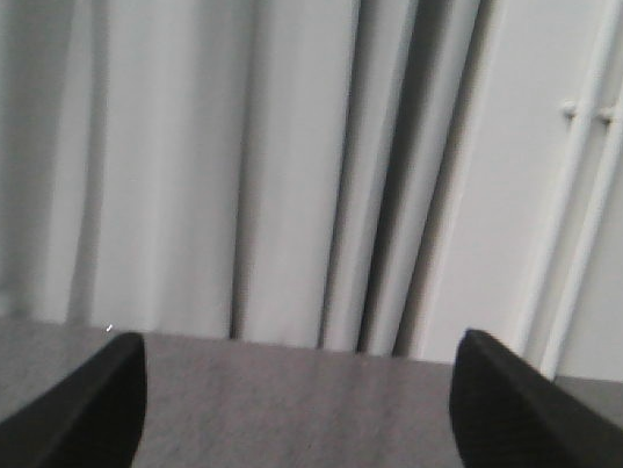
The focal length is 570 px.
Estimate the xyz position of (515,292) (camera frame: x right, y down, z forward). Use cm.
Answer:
(25.7, 7.3, 72.2)

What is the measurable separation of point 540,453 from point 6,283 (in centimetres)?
67.0

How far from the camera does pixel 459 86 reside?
660 millimetres

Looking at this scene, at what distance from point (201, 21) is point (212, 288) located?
29.4 cm

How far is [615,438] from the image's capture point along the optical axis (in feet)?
0.257

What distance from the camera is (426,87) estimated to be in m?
0.643

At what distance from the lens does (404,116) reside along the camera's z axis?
2.163ft

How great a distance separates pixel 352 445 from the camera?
541 mm

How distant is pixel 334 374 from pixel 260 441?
15.8 cm

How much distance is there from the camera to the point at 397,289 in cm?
70.5

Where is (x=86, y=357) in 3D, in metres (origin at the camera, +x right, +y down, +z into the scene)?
(-0.232, 0.127, 0.594)

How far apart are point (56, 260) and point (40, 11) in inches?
10.55

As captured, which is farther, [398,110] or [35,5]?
[398,110]

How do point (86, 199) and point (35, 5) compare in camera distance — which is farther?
point (86, 199)

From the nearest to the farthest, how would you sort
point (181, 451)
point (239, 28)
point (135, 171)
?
point (181, 451) → point (239, 28) → point (135, 171)

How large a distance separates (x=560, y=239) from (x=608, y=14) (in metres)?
0.262

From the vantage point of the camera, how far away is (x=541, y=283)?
0.709 meters

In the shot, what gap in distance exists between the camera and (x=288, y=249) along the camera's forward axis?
2.199 feet

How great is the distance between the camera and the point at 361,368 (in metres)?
0.682

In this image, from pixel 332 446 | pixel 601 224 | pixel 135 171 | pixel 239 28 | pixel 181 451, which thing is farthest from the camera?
pixel 601 224

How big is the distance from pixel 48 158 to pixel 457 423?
60.5cm

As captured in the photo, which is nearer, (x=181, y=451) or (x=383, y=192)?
(x=181, y=451)

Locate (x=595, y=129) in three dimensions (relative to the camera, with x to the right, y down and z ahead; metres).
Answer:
(0.332, -0.122, 0.667)
